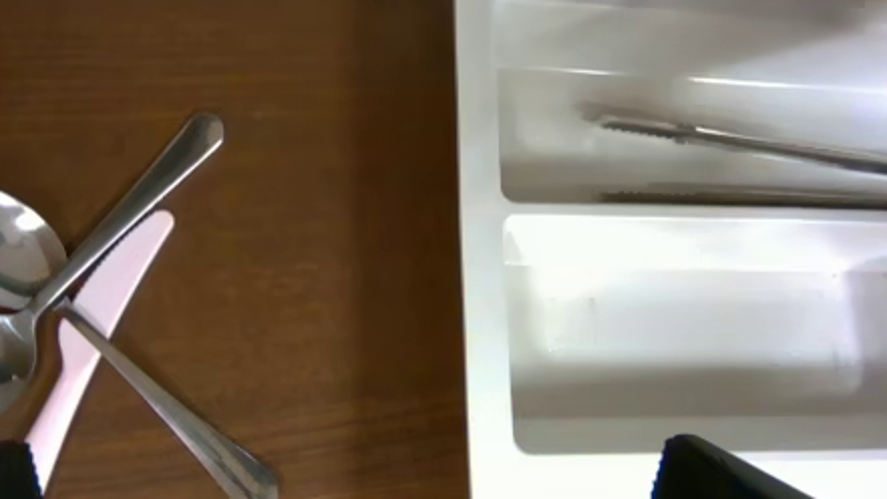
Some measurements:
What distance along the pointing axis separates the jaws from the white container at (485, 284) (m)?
0.158 meters
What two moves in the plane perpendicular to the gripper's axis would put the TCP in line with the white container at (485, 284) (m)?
0.054 meters to the right; 0.058 meters down
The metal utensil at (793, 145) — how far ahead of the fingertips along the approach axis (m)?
0.266 meters
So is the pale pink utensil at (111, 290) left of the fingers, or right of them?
left
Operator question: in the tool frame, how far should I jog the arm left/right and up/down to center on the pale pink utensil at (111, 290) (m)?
0.107 meters to the left; 0.075 meters down
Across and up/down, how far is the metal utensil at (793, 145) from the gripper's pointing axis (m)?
0.237 meters to the right; 0.034 meters down
